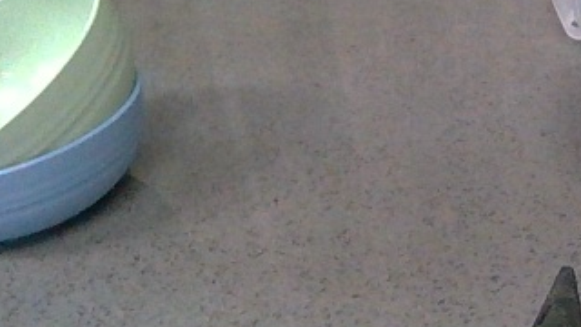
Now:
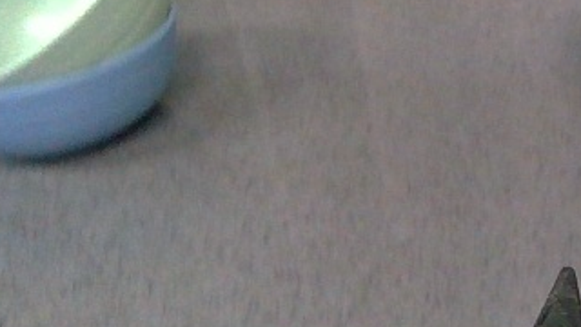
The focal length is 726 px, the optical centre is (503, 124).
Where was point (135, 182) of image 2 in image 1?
[94, 272]
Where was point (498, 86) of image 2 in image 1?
[486, 154]
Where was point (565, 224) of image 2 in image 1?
hidden
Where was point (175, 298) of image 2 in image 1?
out of view
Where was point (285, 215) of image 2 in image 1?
[255, 311]
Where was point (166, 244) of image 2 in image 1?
out of view
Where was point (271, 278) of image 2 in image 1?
out of view
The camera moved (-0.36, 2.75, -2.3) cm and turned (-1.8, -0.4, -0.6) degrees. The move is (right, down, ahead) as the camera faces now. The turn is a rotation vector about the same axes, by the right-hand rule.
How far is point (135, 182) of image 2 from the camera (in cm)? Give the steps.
Same point in image 1: (94, 272)
Lens distortion: small
Corrected for the turn = (94, 272) rotated by (1.8, 0.4, 0.6) degrees = (102, 244)
Parallax in y = 244 − 182 = 62 px
Pixels from centre = 244 − 124 = 120 px
Depth = (focal length × move down − pixels from centre × move ahead) ÷ parallax = (726 × 2.75 − 120 × (-2.3)) ÷ 62 = (1996.5 − (-276)) ÷ 62 = 2272.5 ÷ 62 = 36.7 cm
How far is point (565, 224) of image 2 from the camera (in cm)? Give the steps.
Same point in image 1: hidden, so can't triangulate
Depth ≈ 33.2 cm
